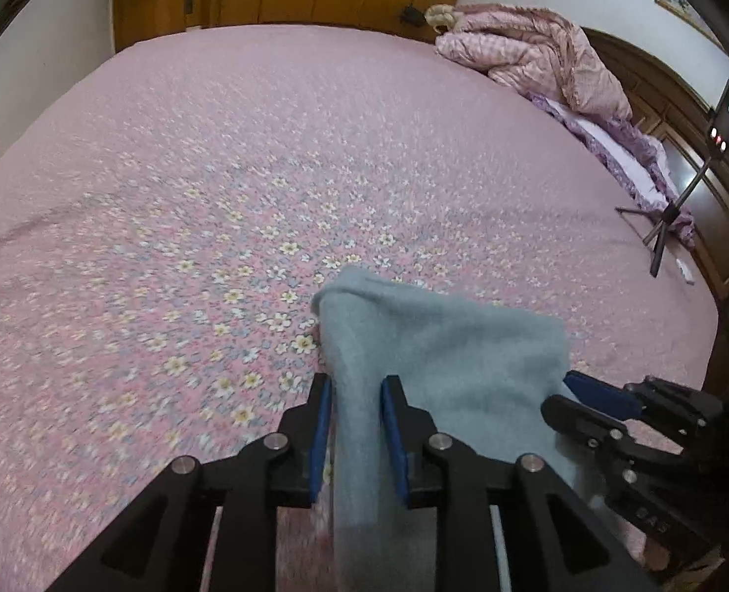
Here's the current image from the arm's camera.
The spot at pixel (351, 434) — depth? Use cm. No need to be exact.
12
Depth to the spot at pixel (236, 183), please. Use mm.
226
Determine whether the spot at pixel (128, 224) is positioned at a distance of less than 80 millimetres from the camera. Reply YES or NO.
NO.
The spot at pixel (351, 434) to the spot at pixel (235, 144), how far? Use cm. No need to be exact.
29
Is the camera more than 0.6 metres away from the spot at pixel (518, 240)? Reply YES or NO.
NO.
